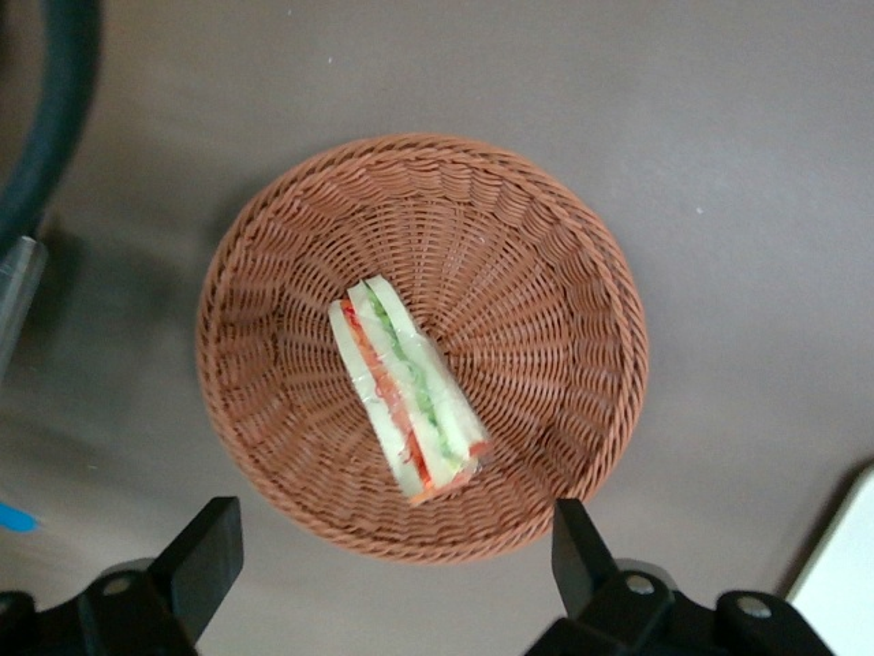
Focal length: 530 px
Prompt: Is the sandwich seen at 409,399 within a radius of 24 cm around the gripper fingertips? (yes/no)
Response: yes

